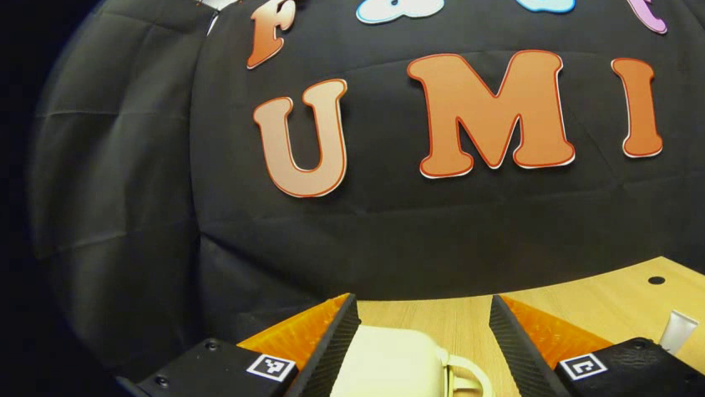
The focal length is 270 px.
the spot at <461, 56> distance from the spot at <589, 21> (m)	0.377
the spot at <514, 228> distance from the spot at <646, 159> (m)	0.441
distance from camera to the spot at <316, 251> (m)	0.747
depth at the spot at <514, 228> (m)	0.555
